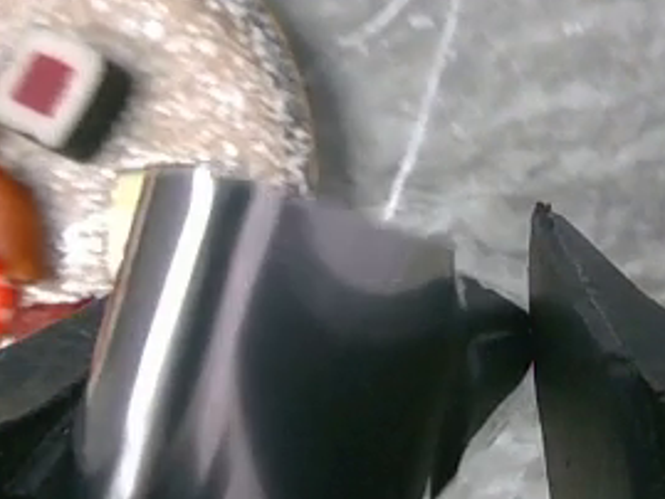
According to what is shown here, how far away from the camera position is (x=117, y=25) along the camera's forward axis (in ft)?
1.299

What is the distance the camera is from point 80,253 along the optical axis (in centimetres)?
38.4

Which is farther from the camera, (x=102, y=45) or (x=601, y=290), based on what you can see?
(x=102, y=45)

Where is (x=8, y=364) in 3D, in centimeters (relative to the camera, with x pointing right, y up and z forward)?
(-2.9, -1.0, 9.3)

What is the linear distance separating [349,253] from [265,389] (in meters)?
0.017

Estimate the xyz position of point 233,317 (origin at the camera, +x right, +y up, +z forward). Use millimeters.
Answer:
(-9, -6, 91)

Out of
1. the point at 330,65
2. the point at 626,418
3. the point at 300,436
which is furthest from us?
the point at 330,65

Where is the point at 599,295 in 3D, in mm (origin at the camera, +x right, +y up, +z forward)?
(29, -5, 107)

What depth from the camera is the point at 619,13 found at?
13.45 inches

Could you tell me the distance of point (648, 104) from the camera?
1.093 feet

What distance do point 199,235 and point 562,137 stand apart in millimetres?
271

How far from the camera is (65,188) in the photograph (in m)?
0.391

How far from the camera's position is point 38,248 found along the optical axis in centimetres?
38.1

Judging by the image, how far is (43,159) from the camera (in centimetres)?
39.6

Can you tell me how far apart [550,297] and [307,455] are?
40 millimetres

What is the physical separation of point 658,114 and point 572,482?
0.254 metres

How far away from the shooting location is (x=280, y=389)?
0.095 metres

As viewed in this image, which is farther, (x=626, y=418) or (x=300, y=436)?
(x=300, y=436)

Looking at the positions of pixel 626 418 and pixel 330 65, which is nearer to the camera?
pixel 626 418

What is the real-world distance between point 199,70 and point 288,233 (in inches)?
11.68

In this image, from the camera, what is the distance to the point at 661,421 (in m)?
0.074

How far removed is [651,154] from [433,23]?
0.096m

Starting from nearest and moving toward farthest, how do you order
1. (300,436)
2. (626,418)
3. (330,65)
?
(626,418), (300,436), (330,65)
